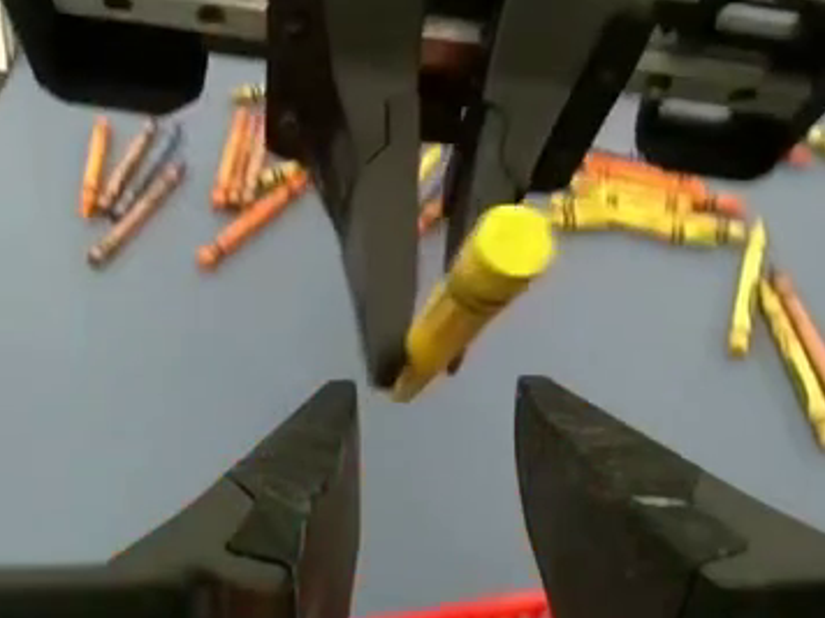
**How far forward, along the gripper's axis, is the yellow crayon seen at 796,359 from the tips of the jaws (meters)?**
The yellow crayon seen at 796,359 is 0.225 meters ahead.

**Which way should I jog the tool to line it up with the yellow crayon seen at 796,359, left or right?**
Right, I think.

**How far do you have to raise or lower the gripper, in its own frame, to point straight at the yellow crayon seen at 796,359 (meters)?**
It's 0.097 meters down.

